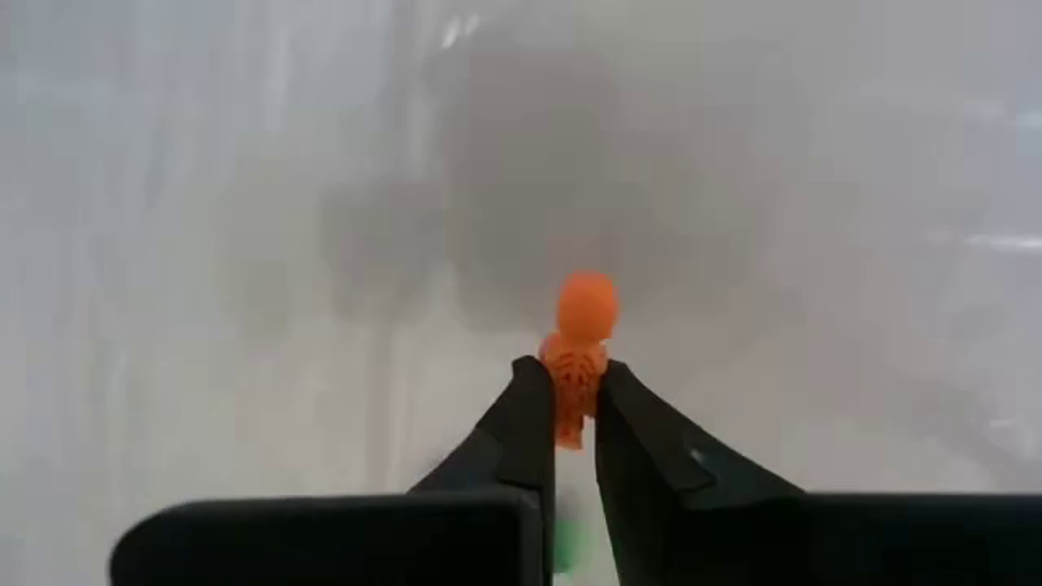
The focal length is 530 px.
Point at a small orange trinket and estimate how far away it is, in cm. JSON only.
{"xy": [573, 352], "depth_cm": 9.9}
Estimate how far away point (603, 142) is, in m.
0.11
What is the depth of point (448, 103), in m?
0.11
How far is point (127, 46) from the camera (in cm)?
10.6
